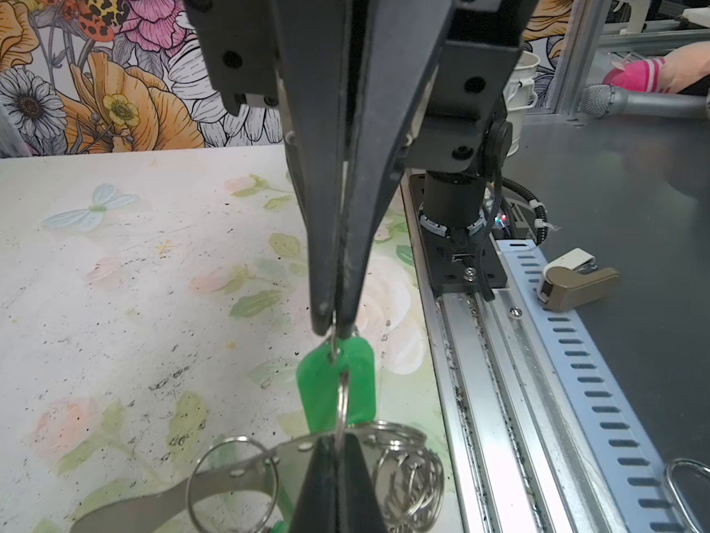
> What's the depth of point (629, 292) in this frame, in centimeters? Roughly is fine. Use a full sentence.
The estimated depth of point (629, 292) from the camera is 36cm.
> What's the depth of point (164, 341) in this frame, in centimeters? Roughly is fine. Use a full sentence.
The estimated depth of point (164, 341) from the camera is 34cm.
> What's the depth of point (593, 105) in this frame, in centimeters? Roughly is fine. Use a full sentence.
The estimated depth of point (593, 105) from the camera is 61cm.
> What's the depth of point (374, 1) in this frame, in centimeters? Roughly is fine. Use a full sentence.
The estimated depth of point (374, 1) from the camera is 9cm.
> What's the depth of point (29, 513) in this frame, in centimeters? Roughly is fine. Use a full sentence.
The estimated depth of point (29, 513) from the camera is 24cm.
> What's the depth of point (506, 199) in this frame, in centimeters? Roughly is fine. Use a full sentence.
The estimated depth of point (506, 199) from the camera is 46cm.
